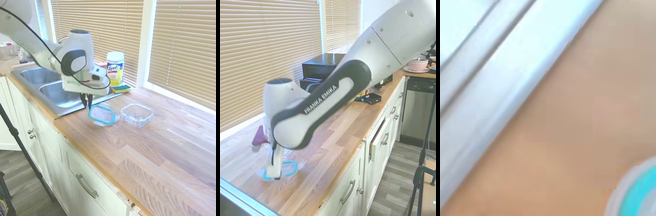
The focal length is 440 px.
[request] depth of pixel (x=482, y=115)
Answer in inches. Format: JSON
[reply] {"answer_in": 8.6}
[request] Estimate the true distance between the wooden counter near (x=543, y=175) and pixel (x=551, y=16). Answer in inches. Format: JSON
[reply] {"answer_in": 3.3}
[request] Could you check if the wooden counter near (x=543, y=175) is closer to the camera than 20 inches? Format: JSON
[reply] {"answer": true}
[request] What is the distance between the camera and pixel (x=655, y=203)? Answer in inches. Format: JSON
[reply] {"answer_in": 8.3}
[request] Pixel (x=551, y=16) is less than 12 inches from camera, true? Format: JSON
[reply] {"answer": true}
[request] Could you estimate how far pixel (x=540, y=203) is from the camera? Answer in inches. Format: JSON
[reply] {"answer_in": 8.2}
